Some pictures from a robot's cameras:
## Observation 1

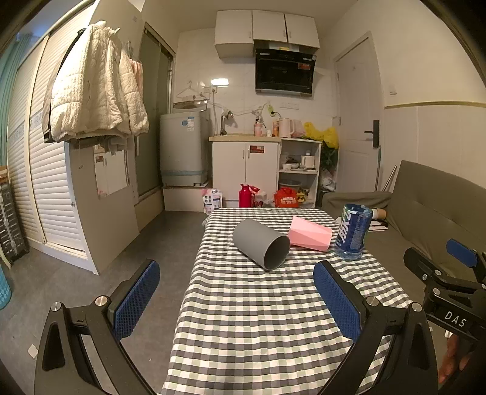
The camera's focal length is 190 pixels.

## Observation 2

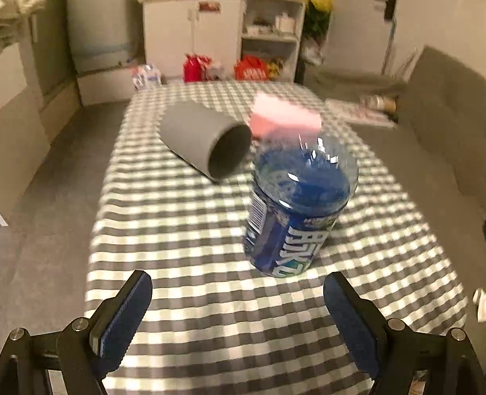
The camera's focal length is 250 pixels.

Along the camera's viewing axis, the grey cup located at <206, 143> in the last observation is 242 mm out.
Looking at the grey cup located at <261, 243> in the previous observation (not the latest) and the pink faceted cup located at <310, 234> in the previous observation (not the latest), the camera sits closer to the grey cup.
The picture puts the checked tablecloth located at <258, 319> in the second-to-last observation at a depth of 224 mm.
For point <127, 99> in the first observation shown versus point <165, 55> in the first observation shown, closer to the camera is point <127, 99> in the first observation shown.
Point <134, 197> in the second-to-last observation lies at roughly 1450 mm from the camera.
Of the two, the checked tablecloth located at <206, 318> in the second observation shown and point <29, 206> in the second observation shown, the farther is point <29, 206> in the second observation shown.
